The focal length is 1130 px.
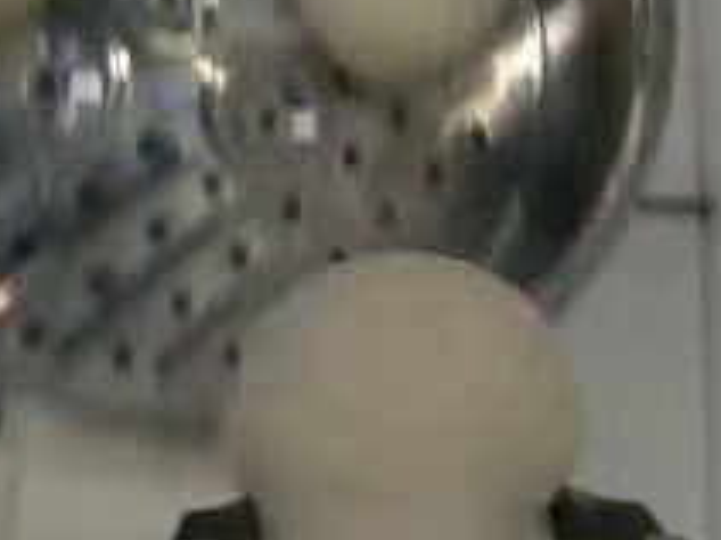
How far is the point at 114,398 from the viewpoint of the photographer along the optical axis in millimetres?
337

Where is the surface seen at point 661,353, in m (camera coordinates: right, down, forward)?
(0.159, 0.044, 0.596)

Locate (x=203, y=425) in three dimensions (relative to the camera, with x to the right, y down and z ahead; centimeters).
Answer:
(-4.8, 4.7, 34.2)

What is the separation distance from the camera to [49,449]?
12.92 inches

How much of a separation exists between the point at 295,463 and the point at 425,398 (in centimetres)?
2.8

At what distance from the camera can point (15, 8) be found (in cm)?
32.9

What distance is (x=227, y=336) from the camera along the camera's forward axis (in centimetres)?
36.0

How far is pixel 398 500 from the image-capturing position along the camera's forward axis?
21.3 cm

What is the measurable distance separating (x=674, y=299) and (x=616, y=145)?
0.27 meters

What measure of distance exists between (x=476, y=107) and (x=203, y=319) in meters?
0.12

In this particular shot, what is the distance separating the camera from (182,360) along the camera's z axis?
0.35 meters

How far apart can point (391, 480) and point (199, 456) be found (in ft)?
0.44

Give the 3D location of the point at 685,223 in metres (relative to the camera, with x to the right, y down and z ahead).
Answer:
(0.177, -0.025, 0.615)

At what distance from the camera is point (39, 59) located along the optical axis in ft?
1.14

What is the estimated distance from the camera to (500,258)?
0.37 metres

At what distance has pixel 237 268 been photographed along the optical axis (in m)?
0.36

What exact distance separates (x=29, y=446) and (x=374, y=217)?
135mm

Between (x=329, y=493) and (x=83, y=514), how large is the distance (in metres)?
0.15
